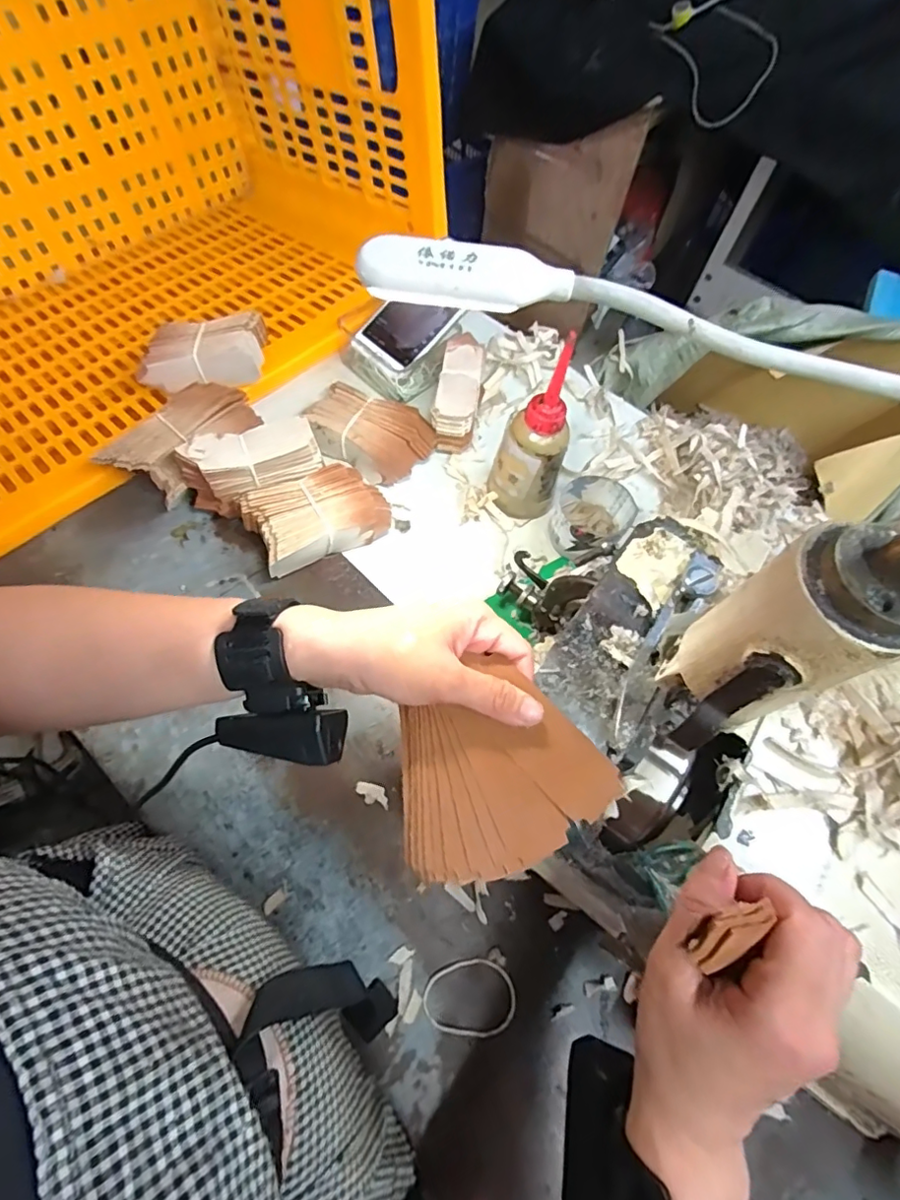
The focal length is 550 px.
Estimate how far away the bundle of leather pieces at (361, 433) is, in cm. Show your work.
Edges: (317, 400), (421, 463)
True span ≈ 12.0 cm
Span in pixels = sqrt((421 - 317)^2 + (463 - 400)^2) = 122 px
Distance = focal length * true span / span in pixels = 550 * 12.0 / 122 = 54.1 cm
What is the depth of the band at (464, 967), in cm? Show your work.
Edges: (422, 998), (516, 998)
True span ≈ 6.5 cm
Span in pixels = 516 - 422 = 94 px
Distance = focal length * true span / span in pixels = 550 * 6.5 / 94 = 38.0 cm
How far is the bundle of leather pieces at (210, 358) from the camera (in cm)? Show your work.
Edges: (140, 360), (264, 347)
True span ≈ 12.1 cm
Span in pixels = sqrt((264 - 140)^2 + (360 - 347)^2) = 125 px
Distance = focal length * true span / span in pixels = 550 * 12.1 / 125 = 53.2 cm
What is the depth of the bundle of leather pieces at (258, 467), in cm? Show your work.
Edges: (189, 484), (309, 423)
True span ≈ 11.8 cm
Span in pixels = sqrt((309 - 189)^2 + (484 - 423)^2) = 135 px
Distance = focal length * true span / span in pixels = 550 * 11.8 / 135 = 48.1 cm
